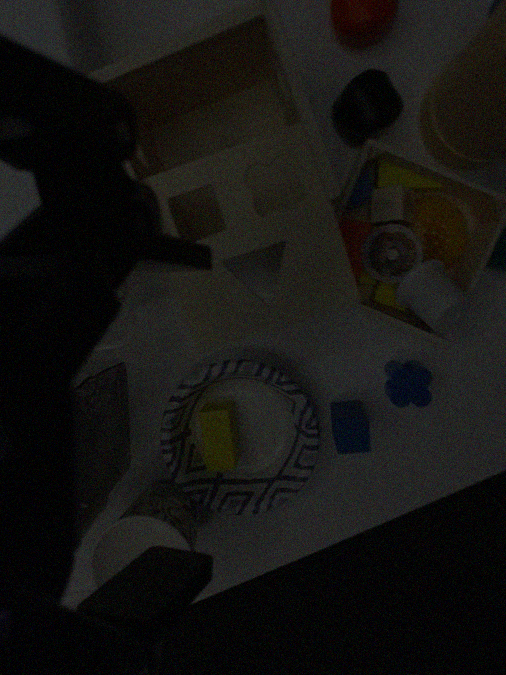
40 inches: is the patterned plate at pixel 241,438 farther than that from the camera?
No.
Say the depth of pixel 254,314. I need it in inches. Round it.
15 inches.
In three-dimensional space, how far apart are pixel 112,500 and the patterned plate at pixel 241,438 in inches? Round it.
6 inches.
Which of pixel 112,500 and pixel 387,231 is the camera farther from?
Pixel 112,500.
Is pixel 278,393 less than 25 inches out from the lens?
Yes.
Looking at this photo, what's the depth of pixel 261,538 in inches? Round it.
21 inches.
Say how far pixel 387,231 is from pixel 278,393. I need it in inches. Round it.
7 inches.
